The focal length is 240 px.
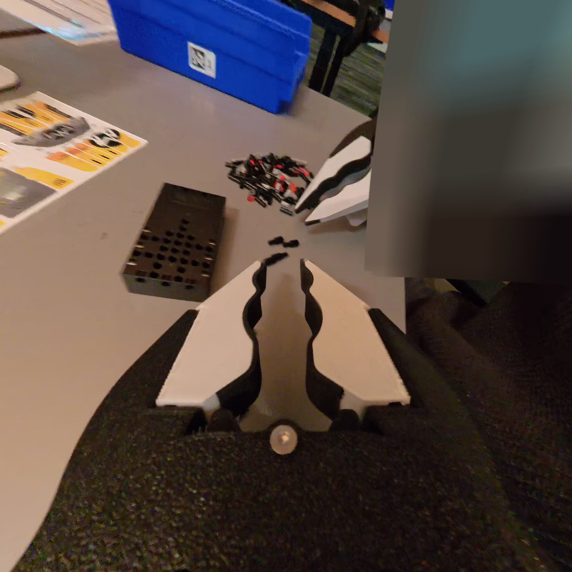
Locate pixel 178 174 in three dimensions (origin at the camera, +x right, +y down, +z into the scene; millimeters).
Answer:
(-120, -124, 266)

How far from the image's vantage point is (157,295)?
182 millimetres

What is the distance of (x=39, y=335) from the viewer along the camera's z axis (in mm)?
148

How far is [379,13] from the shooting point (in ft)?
3.782

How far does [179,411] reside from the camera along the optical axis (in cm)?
6.1

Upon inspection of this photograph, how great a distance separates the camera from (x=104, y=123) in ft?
0.906

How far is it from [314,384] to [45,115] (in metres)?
0.386

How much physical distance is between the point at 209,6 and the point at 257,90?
106 mm

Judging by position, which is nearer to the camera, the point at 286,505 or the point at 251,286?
the point at 286,505

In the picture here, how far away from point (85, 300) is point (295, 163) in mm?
297

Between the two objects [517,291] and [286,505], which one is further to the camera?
[517,291]

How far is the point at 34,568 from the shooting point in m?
0.039

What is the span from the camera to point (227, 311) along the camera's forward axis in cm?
9.4

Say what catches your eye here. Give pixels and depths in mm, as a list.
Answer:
- small black pin (276, 257): 232 mm
- grey table (77, 325): 157 mm
- blue bin (210, 46): 359 mm

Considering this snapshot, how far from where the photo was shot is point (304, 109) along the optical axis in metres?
0.475

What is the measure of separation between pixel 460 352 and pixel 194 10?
0.531 meters

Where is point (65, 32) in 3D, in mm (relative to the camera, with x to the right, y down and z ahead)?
(-334, -382, 361)

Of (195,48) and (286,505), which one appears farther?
(195,48)
